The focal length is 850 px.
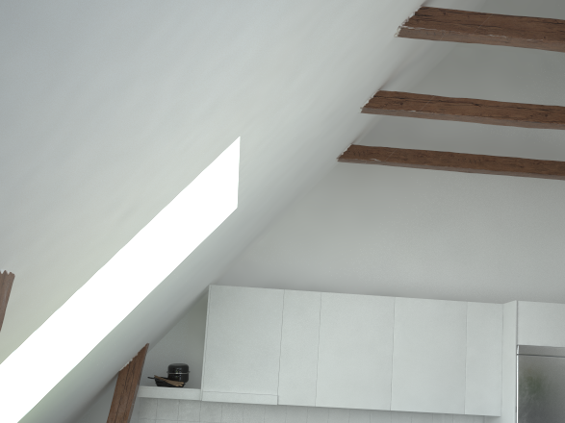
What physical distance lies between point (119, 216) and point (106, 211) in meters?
0.18

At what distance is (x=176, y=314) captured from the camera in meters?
6.65

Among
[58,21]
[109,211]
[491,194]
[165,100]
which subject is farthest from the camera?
[491,194]

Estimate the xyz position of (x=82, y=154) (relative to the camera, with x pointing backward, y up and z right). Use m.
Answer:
(-2.19, 0.14, -0.51)

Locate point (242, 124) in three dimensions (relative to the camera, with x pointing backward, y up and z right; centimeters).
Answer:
(-336, 34, -16)

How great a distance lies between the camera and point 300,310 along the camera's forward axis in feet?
22.3

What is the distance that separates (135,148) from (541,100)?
6.05 metres

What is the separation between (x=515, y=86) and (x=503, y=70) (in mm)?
179

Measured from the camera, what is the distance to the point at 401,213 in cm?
750

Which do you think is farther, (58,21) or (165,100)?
(165,100)

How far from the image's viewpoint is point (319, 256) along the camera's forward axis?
7.38m

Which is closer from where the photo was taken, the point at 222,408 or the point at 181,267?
the point at 181,267

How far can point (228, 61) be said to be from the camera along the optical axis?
8.42 ft

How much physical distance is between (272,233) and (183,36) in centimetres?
532

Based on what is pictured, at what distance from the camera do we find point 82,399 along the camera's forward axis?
6.04 meters

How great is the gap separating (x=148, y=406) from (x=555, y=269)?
3.71 m

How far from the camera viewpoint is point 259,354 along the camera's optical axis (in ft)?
22.0

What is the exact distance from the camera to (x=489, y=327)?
6.87 meters

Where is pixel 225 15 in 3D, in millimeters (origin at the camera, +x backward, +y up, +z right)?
(-2237, 509, -147)

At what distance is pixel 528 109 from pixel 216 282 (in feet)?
9.45

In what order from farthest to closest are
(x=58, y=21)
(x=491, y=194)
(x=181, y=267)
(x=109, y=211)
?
(x=491, y=194)
(x=181, y=267)
(x=109, y=211)
(x=58, y=21)

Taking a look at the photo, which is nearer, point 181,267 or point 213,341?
point 181,267

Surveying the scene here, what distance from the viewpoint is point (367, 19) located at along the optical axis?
3716 millimetres
